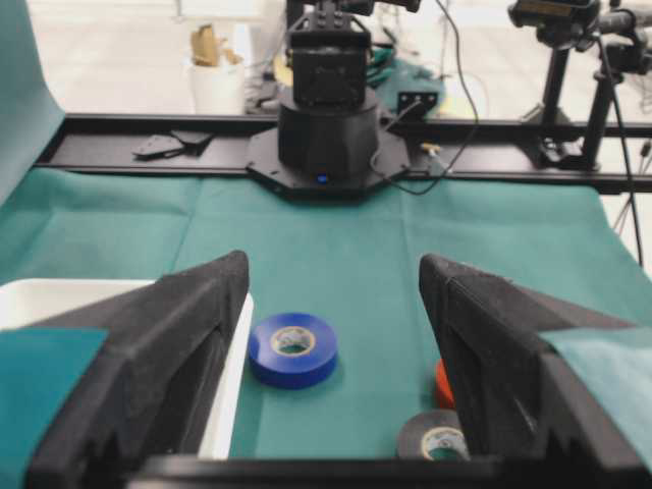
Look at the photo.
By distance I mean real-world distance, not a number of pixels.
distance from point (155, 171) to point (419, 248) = 35cm
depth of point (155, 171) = 81cm
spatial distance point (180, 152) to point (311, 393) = 47cm
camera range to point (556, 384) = 9cm
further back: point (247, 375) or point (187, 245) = point (187, 245)
